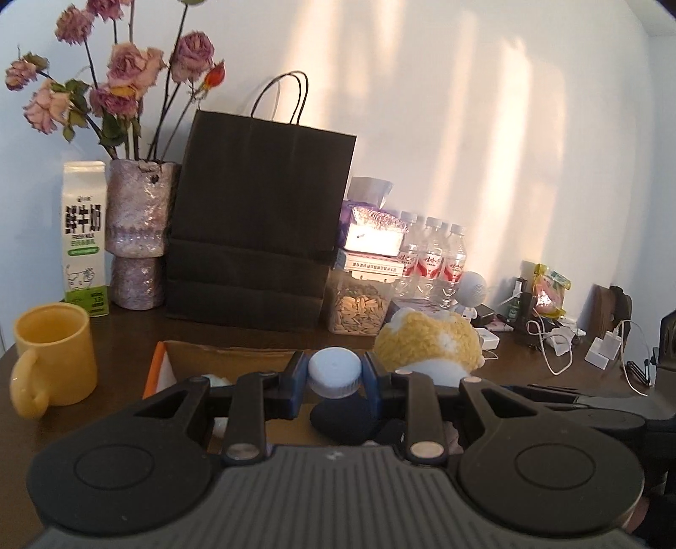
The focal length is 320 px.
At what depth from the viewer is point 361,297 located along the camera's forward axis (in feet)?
1.737

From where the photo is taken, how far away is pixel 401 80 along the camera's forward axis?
1.772 ft

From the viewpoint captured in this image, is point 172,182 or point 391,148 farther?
point 391,148

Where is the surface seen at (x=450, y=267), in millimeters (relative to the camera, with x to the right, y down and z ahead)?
(245, -31, 648)

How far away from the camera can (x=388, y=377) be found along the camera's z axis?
0.106 metres

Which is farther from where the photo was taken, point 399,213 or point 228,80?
point 399,213

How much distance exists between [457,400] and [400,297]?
53.7cm

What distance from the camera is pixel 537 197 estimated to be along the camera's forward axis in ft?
2.355

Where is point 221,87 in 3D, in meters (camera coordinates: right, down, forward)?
(-0.205, -0.349, 0.462)

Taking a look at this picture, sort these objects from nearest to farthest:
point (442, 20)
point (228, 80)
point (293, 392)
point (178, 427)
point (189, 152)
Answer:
point (178, 427)
point (293, 392)
point (189, 152)
point (228, 80)
point (442, 20)

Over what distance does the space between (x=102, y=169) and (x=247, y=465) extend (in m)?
0.484

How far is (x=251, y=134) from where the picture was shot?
0.422m

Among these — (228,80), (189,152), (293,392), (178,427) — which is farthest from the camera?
(228,80)

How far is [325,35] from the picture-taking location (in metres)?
0.473

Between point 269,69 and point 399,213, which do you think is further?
point 399,213

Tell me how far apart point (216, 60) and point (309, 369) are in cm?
57.8

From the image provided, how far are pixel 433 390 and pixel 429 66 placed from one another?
692 mm

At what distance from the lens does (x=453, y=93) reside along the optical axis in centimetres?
57.3

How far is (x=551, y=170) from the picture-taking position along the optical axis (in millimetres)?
704

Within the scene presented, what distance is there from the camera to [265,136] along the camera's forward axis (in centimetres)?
42.7

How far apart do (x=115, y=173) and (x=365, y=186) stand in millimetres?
412

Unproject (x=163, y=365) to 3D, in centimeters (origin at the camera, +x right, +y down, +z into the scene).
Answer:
(-15.7, 7.6, 25.1)

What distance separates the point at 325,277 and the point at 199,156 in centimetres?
27.2
